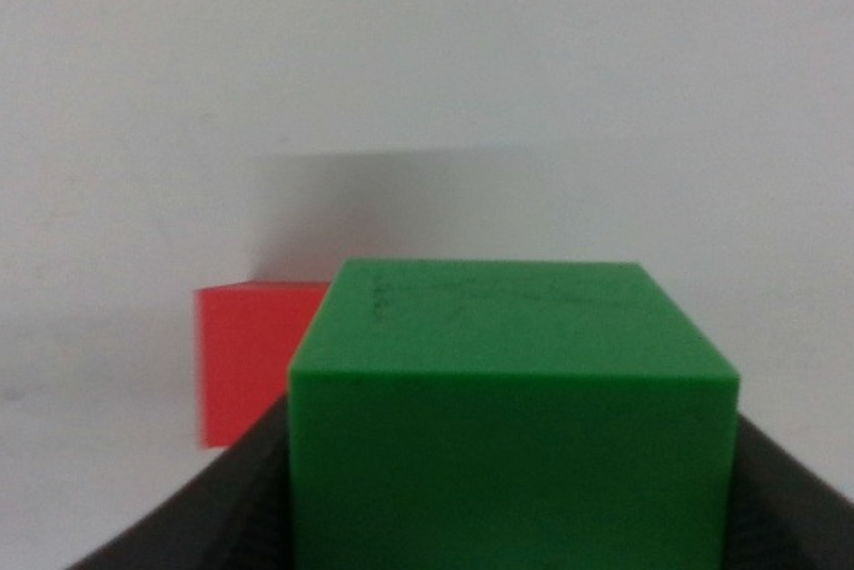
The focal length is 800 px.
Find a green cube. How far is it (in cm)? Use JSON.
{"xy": [513, 389], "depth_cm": 9.3}
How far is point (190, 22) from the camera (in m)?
0.301
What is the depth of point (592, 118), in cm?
29.2
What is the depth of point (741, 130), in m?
0.288
